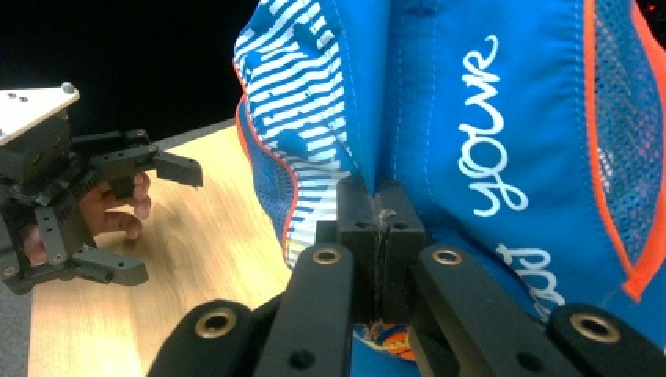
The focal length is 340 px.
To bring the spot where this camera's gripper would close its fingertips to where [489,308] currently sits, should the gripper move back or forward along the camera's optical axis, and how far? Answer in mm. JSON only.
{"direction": "back", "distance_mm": 57}

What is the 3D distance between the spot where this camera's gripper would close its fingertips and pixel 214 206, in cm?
29.6

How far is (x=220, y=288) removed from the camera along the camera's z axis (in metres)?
0.302

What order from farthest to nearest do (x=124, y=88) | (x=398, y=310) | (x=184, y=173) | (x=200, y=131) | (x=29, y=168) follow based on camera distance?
(x=200, y=131) → (x=124, y=88) → (x=184, y=173) → (x=29, y=168) → (x=398, y=310)

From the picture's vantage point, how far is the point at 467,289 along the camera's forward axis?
2.38 inches

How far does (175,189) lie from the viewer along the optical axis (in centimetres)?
39.9

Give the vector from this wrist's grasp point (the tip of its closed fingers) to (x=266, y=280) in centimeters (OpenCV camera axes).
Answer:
(-6.8, 7.3, 19.3)

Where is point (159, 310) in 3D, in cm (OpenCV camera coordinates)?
(-14.7, 10.3, 29.0)

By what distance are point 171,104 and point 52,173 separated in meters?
1.046

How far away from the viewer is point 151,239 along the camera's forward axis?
34.6 centimetres

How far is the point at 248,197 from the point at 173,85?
3.120 ft

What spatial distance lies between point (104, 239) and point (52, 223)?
0.473 ft

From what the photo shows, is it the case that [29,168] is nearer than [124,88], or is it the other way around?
[29,168]

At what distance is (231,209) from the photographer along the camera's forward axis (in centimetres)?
37.1

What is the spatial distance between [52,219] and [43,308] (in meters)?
0.132

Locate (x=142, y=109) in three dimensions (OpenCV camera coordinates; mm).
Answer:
(-640, -272, 1146)

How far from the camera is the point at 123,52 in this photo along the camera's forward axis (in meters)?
1.014

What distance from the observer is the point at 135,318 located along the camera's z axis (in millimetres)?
286

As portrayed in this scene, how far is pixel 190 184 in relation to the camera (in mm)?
295

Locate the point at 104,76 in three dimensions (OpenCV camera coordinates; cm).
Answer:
(-69.0, -34.5, 102.8)

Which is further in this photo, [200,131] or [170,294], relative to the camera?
[200,131]

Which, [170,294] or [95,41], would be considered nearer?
[170,294]

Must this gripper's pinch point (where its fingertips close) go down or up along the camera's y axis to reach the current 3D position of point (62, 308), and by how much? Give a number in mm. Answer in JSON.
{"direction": "down", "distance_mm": 96}

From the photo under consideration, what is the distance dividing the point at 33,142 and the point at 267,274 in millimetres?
194

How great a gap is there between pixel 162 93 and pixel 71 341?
1.043 metres

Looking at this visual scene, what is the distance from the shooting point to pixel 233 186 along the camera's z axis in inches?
15.61

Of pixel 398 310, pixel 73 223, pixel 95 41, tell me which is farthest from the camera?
pixel 95 41
